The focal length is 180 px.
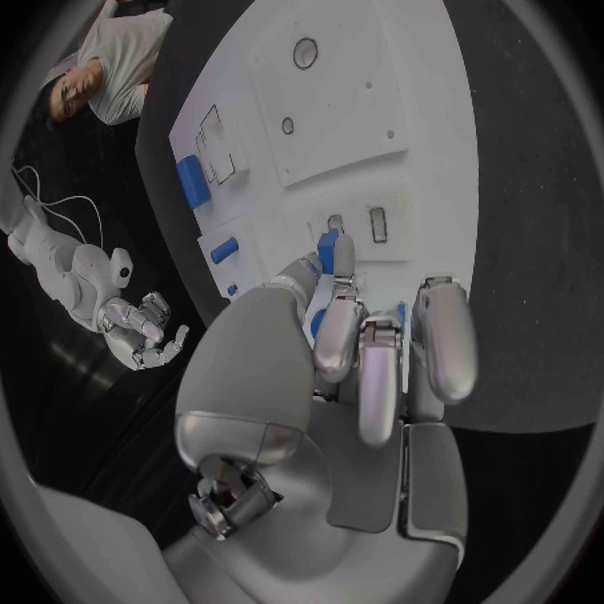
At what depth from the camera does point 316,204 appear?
14.6 cm

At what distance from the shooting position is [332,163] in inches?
4.75

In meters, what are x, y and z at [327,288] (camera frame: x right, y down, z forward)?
(0.027, -0.011, 0.192)

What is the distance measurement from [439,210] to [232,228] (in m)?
0.217

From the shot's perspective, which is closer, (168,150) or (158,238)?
(168,150)

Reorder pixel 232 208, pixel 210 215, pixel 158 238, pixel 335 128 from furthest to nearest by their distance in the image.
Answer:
pixel 158 238, pixel 210 215, pixel 232 208, pixel 335 128

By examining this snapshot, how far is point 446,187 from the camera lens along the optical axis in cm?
9.1

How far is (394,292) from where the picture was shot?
15.2 cm

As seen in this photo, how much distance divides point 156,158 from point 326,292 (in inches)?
16.73

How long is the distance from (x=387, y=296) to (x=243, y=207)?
0.178m

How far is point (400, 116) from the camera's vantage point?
82 millimetres

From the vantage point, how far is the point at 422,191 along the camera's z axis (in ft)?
0.335

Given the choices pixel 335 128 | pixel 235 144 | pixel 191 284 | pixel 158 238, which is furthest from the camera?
pixel 158 238

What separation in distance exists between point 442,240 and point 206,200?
0.903 ft

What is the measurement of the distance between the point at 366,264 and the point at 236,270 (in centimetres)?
17.6

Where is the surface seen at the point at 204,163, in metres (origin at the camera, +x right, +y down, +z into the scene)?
(-0.126, -0.141, 0.190)

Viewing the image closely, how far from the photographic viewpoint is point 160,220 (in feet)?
1.259

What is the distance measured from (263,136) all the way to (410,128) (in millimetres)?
128

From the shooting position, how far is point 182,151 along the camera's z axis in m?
0.213

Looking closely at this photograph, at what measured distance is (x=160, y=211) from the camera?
1.185 feet

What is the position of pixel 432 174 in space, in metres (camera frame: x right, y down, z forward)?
(0.088, -0.069, 0.093)

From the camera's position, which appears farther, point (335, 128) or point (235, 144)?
point (235, 144)
